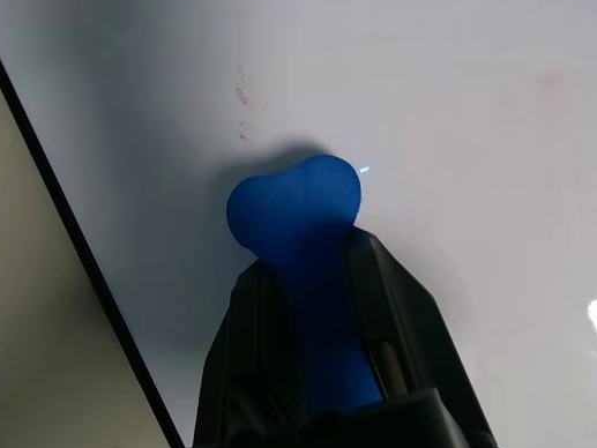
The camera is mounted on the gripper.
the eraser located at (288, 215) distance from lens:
12.9 centimetres.
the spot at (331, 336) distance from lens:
13.1 centimetres.
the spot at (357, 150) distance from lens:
14.9 centimetres.
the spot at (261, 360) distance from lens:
9.6 centimetres.
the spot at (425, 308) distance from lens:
10.1 centimetres.
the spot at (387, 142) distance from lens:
14.7 centimetres.
